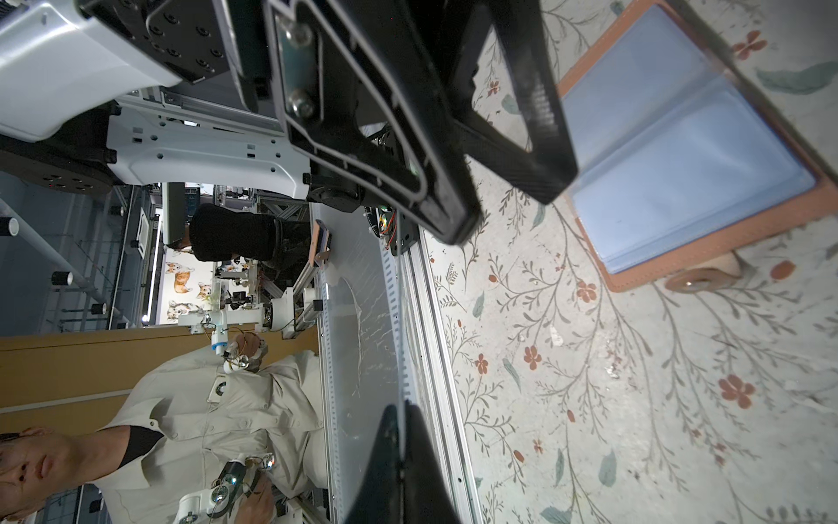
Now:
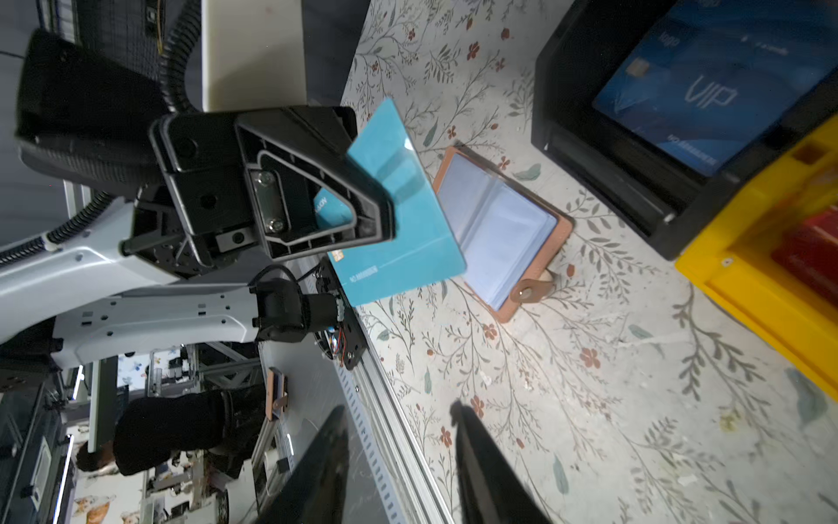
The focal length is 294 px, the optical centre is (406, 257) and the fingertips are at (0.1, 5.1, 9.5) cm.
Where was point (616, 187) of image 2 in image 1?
out of view
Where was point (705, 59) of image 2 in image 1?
out of view
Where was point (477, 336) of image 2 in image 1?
[564, 289]
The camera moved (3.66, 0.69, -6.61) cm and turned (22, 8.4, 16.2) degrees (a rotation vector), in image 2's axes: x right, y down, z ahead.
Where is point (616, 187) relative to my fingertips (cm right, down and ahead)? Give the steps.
Same point in image 1: out of view, so can't triangulate
Estimated depth ~ 17.6 cm
Right of the camera ~ 12.7 cm
Down from the camera ~ -3.9 cm
From the fingertips = (right, down, depth) - fingertips = (12.7, -3.9, 17.6) - (0.1, 5.1, 9.5) = (12.6, -9.0, 8.1) cm
Between the fingers? no
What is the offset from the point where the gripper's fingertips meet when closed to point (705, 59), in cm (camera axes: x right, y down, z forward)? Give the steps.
Same point in image 1: out of view, so can't triangulate
Estimated depth ~ 16.5 cm
Right of the camera ~ 16.9 cm
Down from the camera ~ -10.4 cm
From the fingertips = (right, down, depth) - fingertips = (16.9, -10.4, 16.5) - (0.1, 5.1, 9.5) = (16.8, -15.5, 7.0) cm
Between the fingers? no
